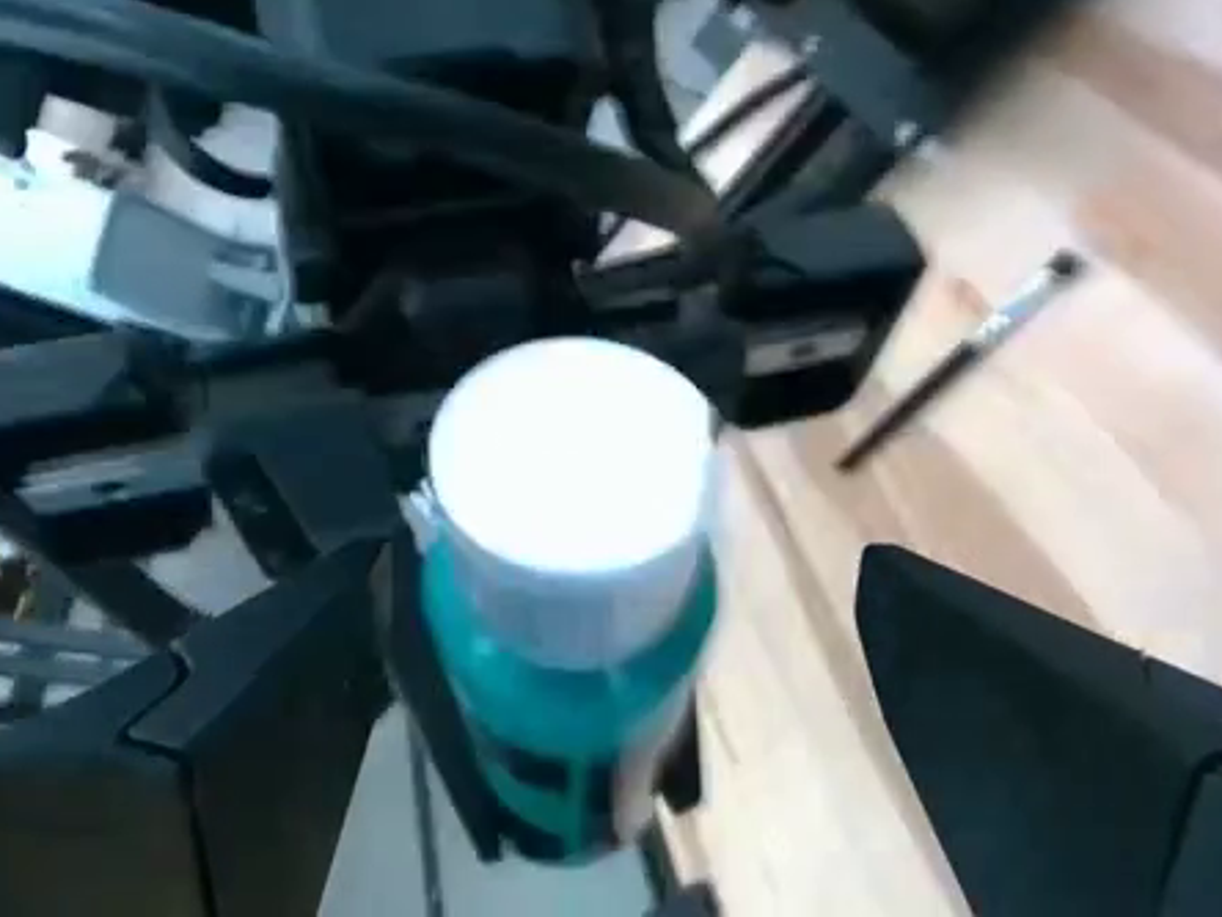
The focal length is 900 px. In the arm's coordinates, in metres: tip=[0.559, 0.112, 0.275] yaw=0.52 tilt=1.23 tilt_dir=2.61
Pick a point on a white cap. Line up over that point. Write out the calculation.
White cap: at (571, 452)
Going straight down, the gripper lands at: (631, 577)
Error right in the picture ≈ 0.020 m (measured parallel to the ground, though from here the point appears left of the landing spot)
Error up in the picture ≈ -0.001 m
Picture right, in the arm's axes = (cos(yaw), sin(yaw)) = (cos(0.52), sin(0.52)) = (0.868, 0.497)
Picture up, in the arm's axes = (-sin(yaw), cos(yaw)) = (-0.497, 0.868)
Move = error right * picture right + error up * picture up = 0.020 * (0.868, 0.497) + (-0.001) * (-0.497, 0.868) = (0.018, 0.009) m
Target = tip + move = (0.559, 0.112) + (0.018, 0.009) = (0.577, 0.121) m
Length of the move = sqrt(0.018^2 + 0.009^2) = 0.02012 m
Already lined up (within 0.02 m)? 0.02012 >= 0.02, so no
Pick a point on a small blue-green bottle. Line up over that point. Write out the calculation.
Small blue-green bottle: at (571, 598)
Going straight down, the gripper lands at: (631, 577)
Error right in the picture ≈ 0.017 m (measured parallel to the ground, though from here the point appears left of the landing spot)
Error up in the picture ≈ -0.014 m
Picture right, in the arm's axes = (cos(yaw), sin(yaw)) = (cos(0.52), sin(0.52)) = (0.868, 0.497)
Picture up, in the arm's axes = (-sin(yaw), cos(yaw)) = (-0.497, 0.868)
Move = error right * picture right + error up * picture up = 0.017 * (0.868, 0.497) + (-0.014) * (-0.497, 0.868) = (0.022, -0.004) m
Target = tip + move = (0.559, 0.112) + (0.022, -0.004) = (0.581, 0.108) m
Length of the move = sqrt(0.022^2 + (-0.004)^2) = 0.022 m
Already lined up (within 0.02 m)? 0.022 >= 0.02, so no
